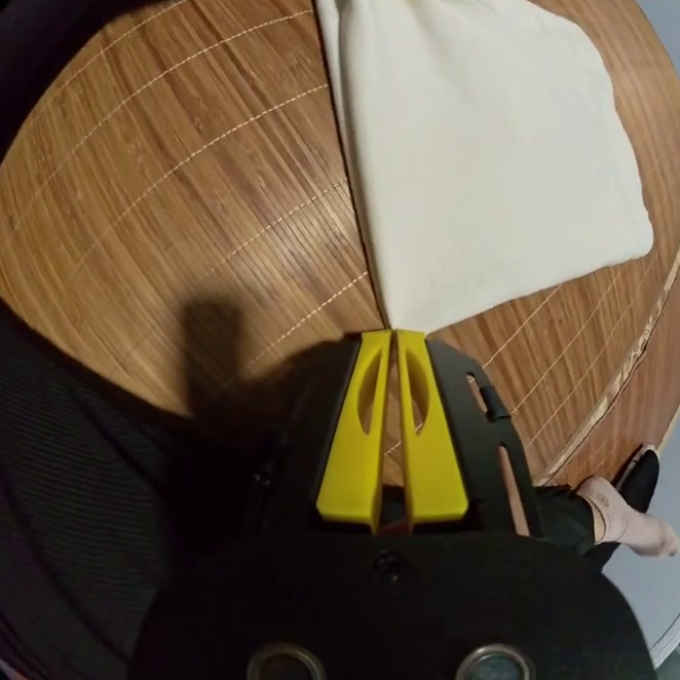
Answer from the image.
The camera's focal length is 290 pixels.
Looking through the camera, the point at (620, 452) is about 18.0 inches away.
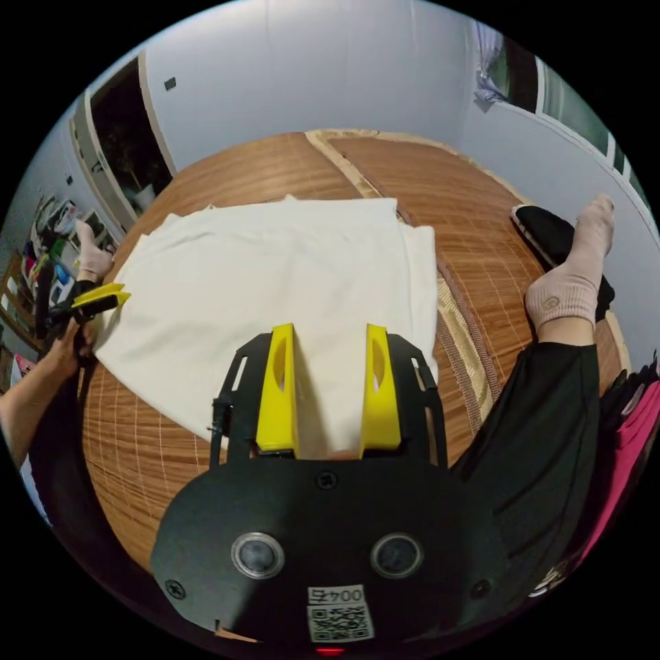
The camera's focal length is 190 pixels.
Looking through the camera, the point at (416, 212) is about 13.7 inches away.
